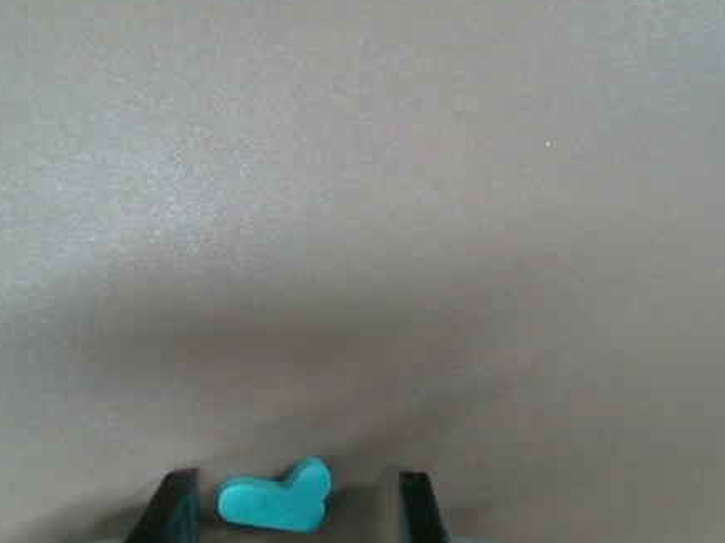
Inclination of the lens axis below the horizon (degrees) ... 77°
